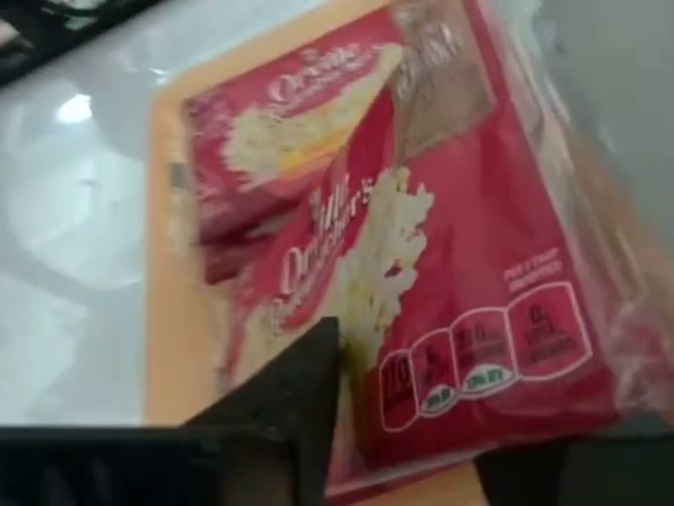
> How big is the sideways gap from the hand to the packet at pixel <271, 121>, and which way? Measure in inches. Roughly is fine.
2 in to the left, roughly.
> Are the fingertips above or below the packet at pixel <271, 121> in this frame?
In the frame, the fingertips are below the packet at pixel <271, 121>.
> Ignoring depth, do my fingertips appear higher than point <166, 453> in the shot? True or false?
True.
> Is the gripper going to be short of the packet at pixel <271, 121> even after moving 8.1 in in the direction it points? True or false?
False
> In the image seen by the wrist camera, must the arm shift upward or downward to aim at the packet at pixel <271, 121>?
The gripper should go up.
